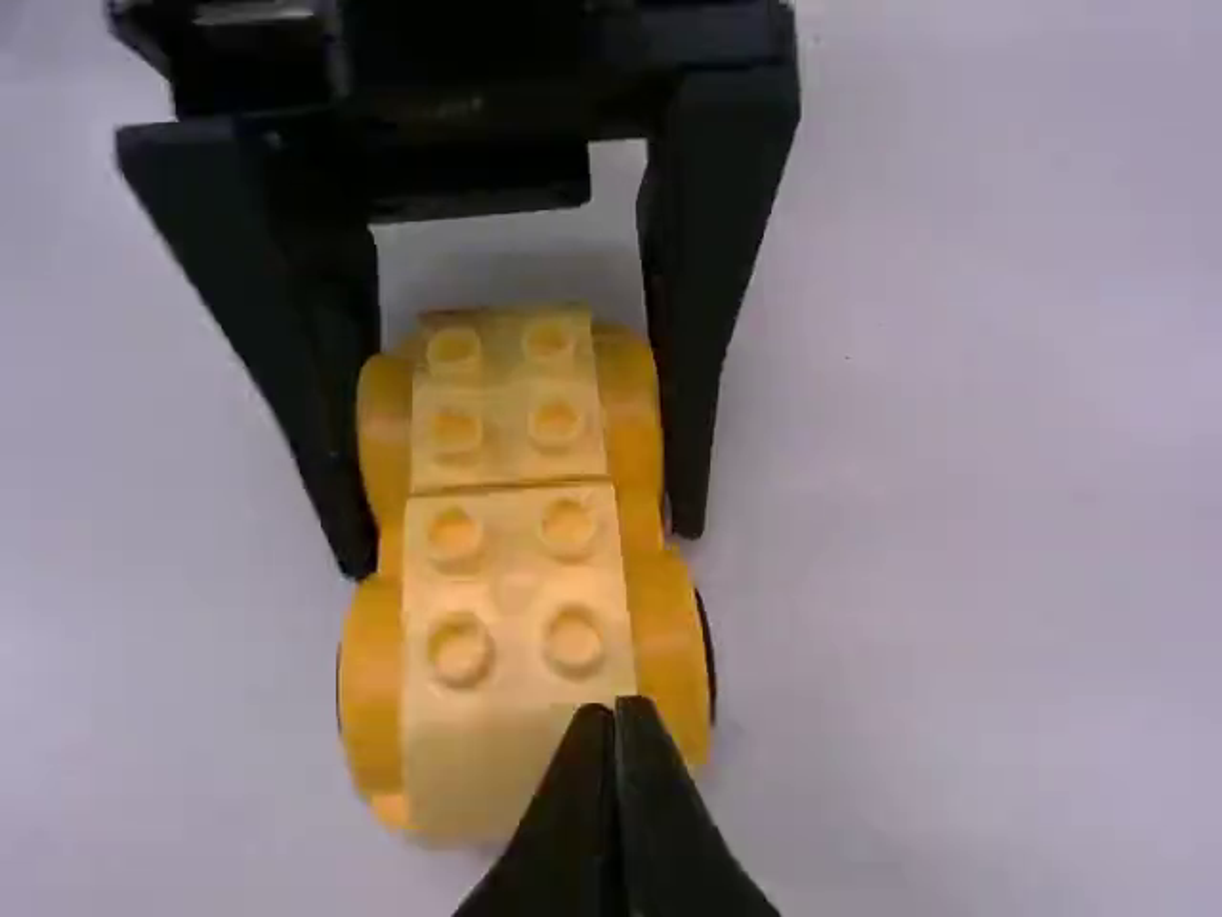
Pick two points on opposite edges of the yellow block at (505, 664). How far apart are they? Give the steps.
Physical size ≈ 3.2 cm
Opposite edges: (403, 670), (632, 657)
Size in the image = sqrt((632 - 403)^2 + (670 - 657)^2) = 229 px
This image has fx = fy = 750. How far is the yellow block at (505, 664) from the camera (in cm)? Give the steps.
Depth = focal length * physical size / size in the image = 750 * 3.2 / 229 = 10.5 cm
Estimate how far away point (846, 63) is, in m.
0.248
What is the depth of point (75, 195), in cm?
21.1
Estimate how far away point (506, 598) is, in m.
0.109
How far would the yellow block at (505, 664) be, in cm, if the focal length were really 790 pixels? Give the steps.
Depth = focal length * physical size / size in the image = 790 * 3.2 / 229 = 11.0 cm
